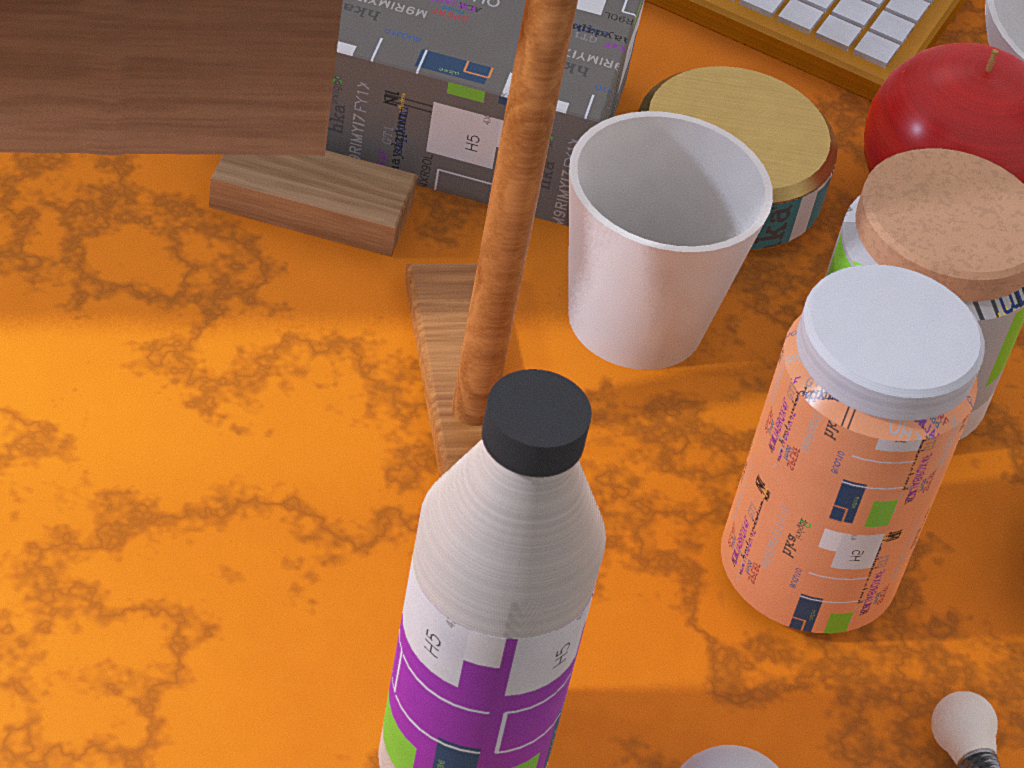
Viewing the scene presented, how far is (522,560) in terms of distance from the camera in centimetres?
70.2

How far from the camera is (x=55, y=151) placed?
0.801m

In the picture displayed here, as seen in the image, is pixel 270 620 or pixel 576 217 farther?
pixel 576 217

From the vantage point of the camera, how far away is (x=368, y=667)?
83.6 cm

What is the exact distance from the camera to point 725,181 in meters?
0.945

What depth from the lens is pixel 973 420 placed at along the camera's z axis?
0.938m

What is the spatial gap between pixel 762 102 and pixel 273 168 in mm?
209

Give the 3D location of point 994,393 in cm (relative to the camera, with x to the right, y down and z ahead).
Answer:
(19.4, 0.4, 97.1)

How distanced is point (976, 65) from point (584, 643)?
12.10 inches

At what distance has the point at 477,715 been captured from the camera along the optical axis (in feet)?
2.459

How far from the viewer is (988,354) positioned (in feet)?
2.966

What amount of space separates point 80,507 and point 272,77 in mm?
180

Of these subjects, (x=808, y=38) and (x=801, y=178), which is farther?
(x=808, y=38)

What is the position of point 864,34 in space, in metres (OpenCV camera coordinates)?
(0.160, -0.158, 1.097)

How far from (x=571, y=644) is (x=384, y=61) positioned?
0.314 metres

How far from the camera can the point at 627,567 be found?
88.3 cm

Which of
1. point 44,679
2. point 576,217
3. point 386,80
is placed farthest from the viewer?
point 386,80
